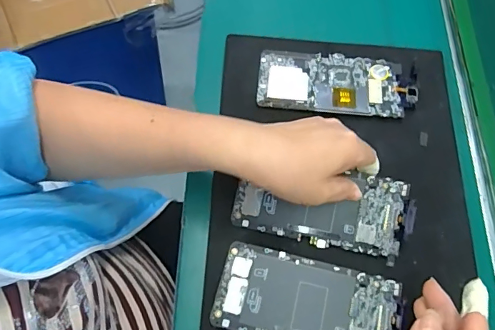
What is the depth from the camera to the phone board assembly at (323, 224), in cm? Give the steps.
Edges: (237, 186), (412, 229)
True span parallel to the image plane ≈ 16.7 cm
Span in the image = √((412 - 237)² + (229 - 186)²) = 180 px
Focal length ≈ 440 px
Distance = focal length · true span / span in the image = 440 · 16.7 / 180 = 40.8 cm
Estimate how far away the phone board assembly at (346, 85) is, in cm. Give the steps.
Edges: (257, 79), (418, 89)
True span parallel to the image plane ≈ 17.9 cm
Span in the image = √((418 - 257)² + (89 - 79)²) = 161 px
Distance = focal length · true span / span in the image = 440 · 17.9 / 161 = 48.9 cm
